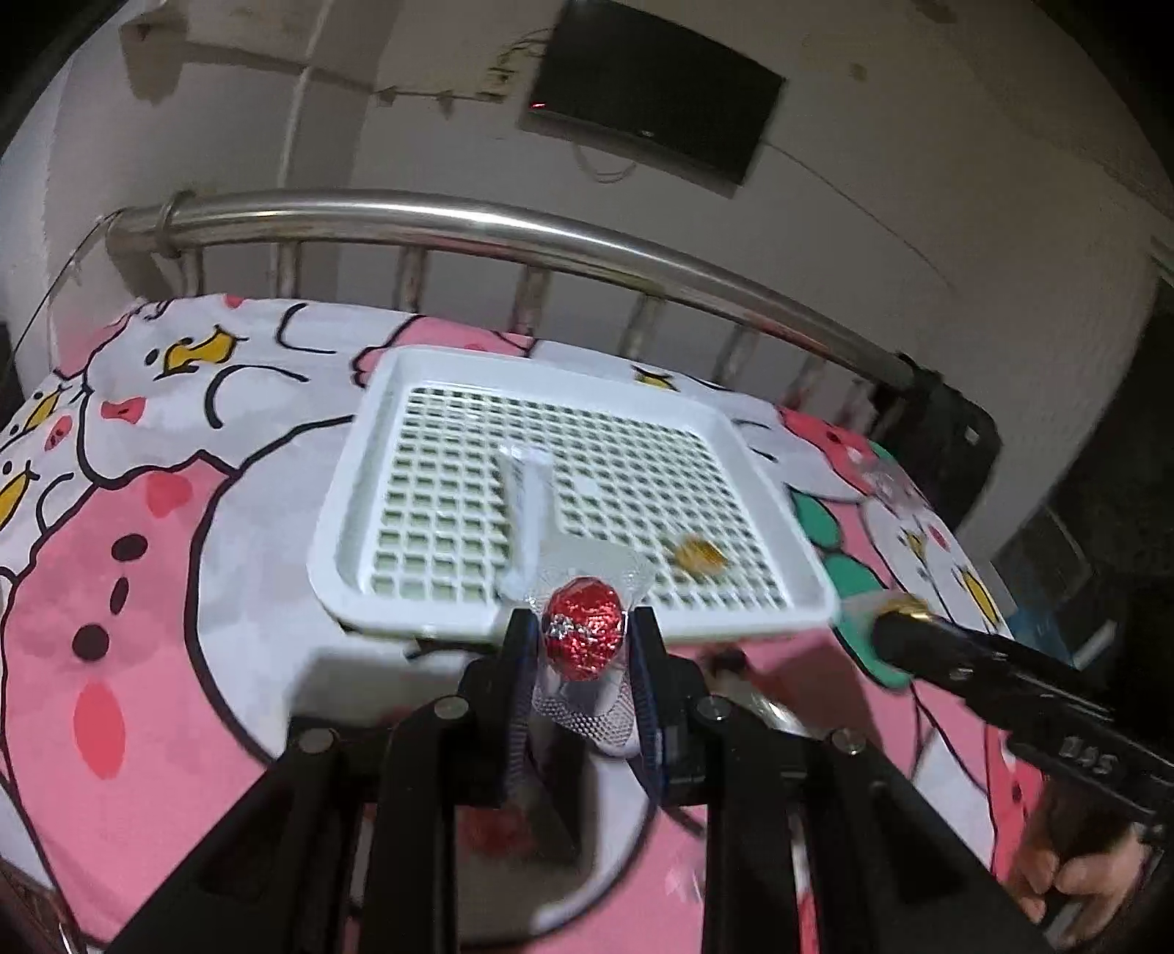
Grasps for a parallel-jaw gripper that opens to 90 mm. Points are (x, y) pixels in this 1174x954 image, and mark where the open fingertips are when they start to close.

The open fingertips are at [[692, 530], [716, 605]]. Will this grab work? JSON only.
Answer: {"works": true}

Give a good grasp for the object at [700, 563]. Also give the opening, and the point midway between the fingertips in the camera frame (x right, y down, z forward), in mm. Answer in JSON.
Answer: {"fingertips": [[661, 540], [729, 589]], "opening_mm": 54, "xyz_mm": [74, 38, 281]}

